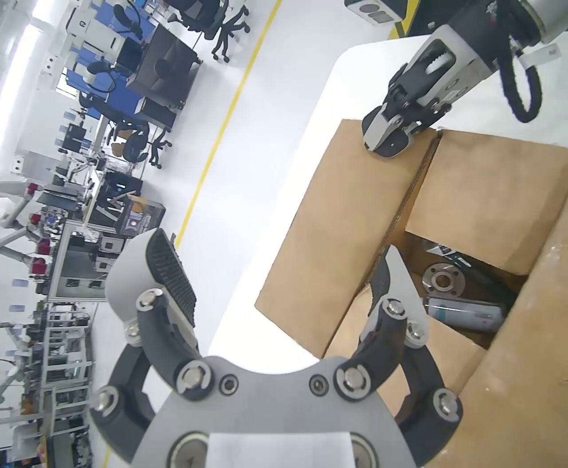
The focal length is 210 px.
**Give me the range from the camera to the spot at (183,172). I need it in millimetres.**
2535 millimetres

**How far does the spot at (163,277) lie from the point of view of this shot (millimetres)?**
88 millimetres

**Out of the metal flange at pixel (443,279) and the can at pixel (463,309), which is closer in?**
the can

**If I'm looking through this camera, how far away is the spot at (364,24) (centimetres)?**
128.4 centimetres

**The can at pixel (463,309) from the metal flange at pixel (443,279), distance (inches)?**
2.1 inches

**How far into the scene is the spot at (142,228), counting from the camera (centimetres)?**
258.0 centimetres

